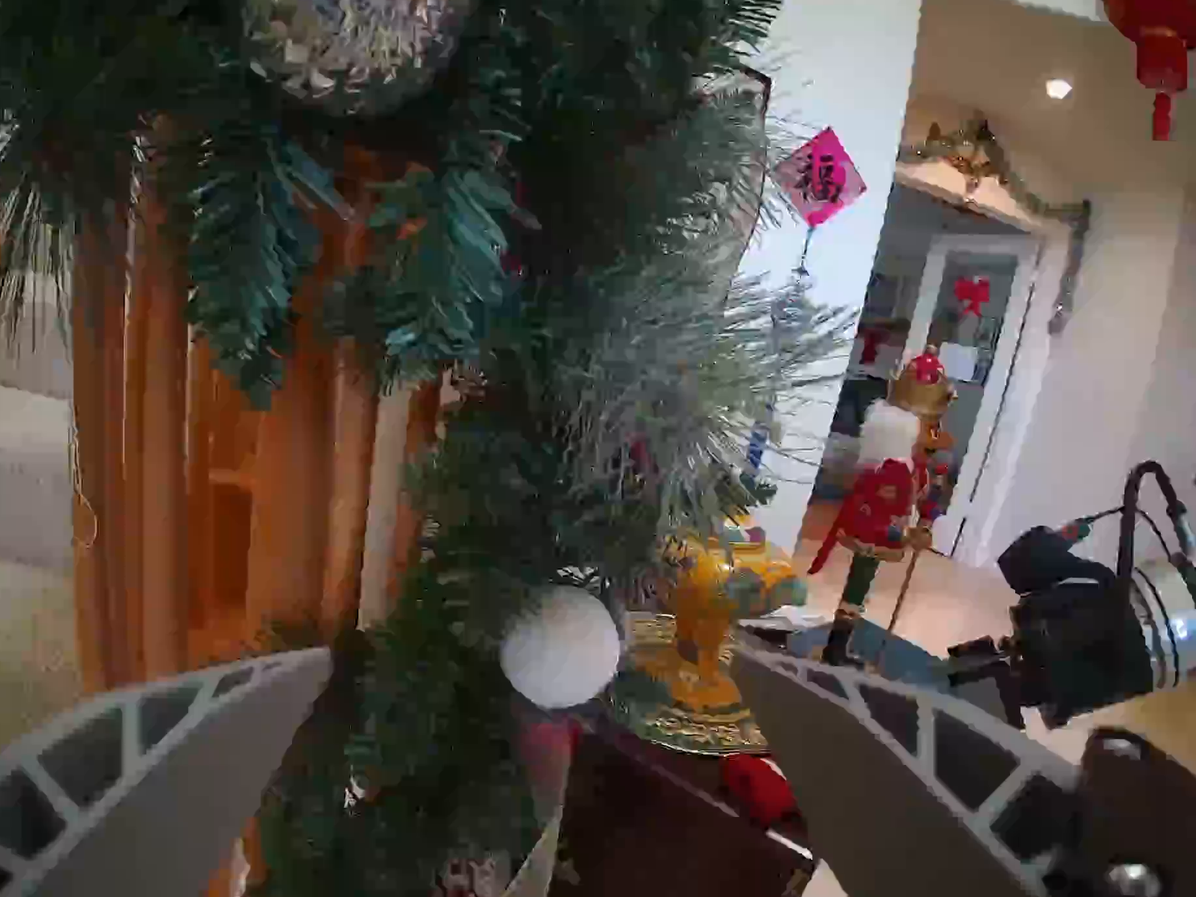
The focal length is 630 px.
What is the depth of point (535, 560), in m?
0.317
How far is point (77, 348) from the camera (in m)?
0.357
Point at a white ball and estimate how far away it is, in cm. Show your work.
Position in the image: (559, 646)
Edges: (519, 692), (605, 606)
Span in the image = √((605 - 519)² + (692 - 606)²) = 122 px
Real span ≈ 6.7 cm
Depth = focal length · real span / span in the image = 630 · 6.7 / 122 = 34.6 cm
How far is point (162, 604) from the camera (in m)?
0.353
